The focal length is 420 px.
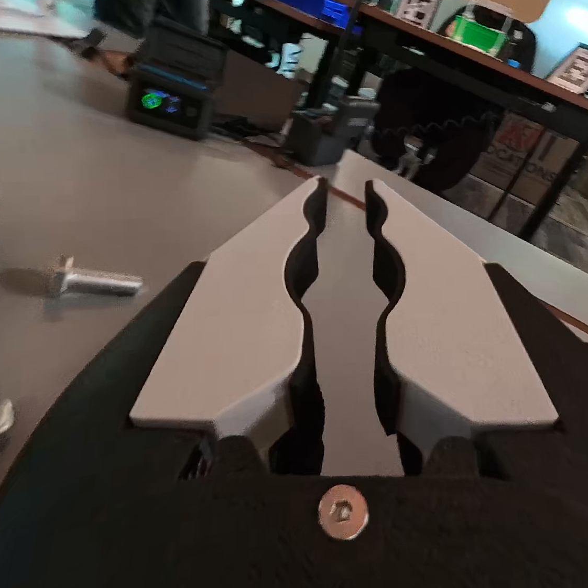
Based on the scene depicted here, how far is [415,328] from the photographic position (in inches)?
3.13

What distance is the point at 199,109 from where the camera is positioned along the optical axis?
0.389 meters

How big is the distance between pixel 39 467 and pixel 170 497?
0.022 m

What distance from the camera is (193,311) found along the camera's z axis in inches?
3.49

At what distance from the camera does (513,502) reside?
53 millimetres

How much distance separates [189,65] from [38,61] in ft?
0.535

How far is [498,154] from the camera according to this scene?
3.372m

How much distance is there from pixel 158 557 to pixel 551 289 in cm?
46.6

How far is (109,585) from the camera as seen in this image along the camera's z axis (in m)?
0.054

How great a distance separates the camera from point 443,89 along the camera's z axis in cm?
154.0

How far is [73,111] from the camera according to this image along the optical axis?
1.230 feet

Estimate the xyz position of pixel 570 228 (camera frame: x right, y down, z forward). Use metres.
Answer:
(2.356, -0.571, 3.242)

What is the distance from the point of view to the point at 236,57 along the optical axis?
54.0 cm

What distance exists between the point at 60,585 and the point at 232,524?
18 mm

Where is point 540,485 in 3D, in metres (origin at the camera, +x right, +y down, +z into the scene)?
(0.033, 0.025, 0.058)

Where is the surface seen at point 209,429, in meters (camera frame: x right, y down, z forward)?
(-0.012, 0.019, 0.070)
